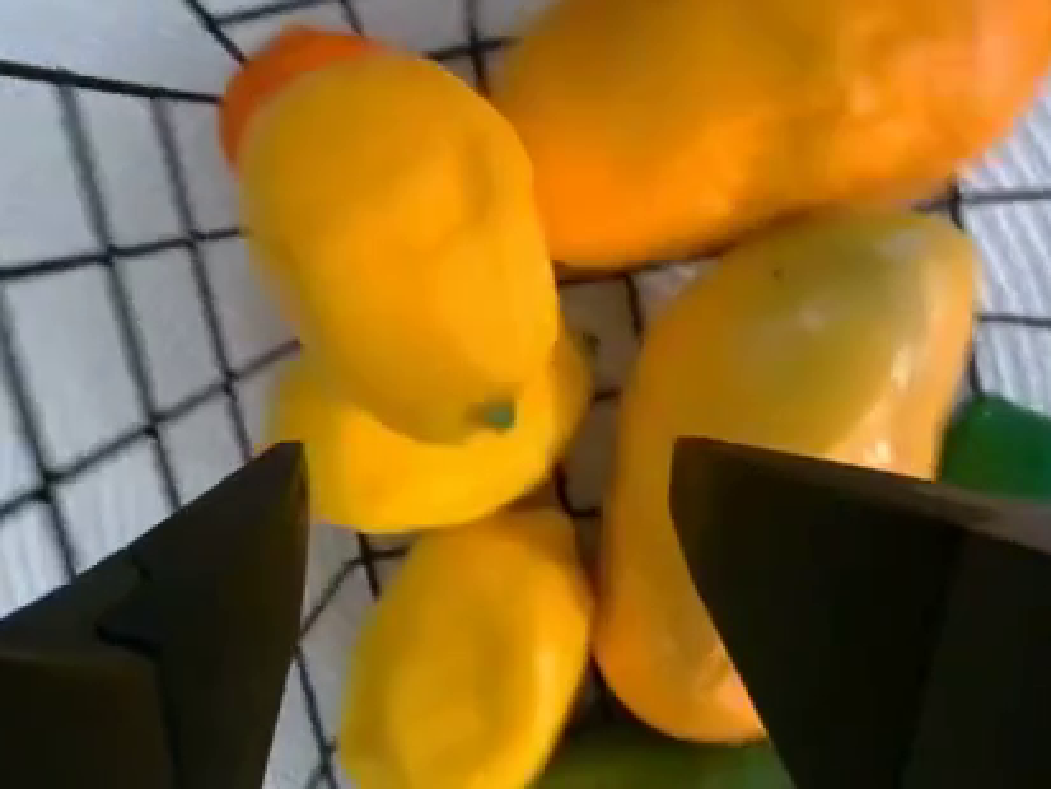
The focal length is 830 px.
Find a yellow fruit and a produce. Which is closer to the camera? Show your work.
Yellow fruit: pixel (472, 645), depth ~ 16.4 cm
Produce: pixel (772, 75), depth ~ 13.5 cm
Depths: 13.5 < 16.4
Answer: produce
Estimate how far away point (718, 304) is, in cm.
14.7
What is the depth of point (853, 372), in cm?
13.8
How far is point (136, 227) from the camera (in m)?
0.20
